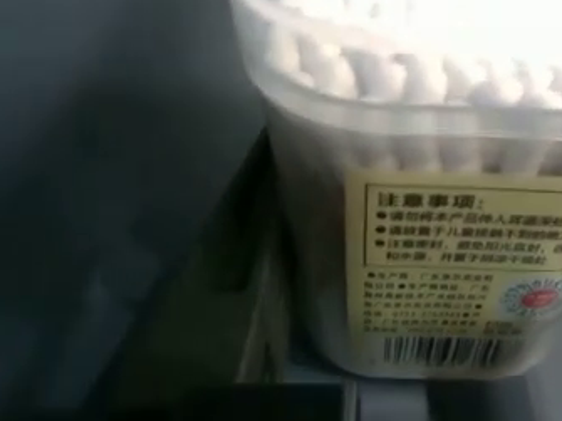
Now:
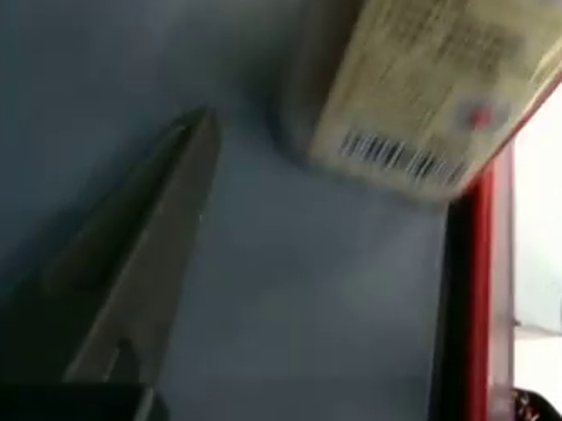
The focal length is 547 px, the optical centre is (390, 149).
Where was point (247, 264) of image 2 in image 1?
out of view
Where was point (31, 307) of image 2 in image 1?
on the gripper
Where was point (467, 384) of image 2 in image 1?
out of view
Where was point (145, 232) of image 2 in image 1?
on the gripper
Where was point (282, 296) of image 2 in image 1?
out of view
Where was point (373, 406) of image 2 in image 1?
out of view
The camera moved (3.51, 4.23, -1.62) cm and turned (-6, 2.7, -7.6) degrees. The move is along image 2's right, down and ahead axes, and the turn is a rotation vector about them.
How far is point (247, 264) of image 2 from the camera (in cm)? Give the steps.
Same point in image 1: out of view, so can't triangulate
Depth ≈ 11.7 cm
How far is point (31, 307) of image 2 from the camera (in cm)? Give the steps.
Same point in image 1: it moves with the camera, so can't triangulate
Depth ≈ 7.2 cm
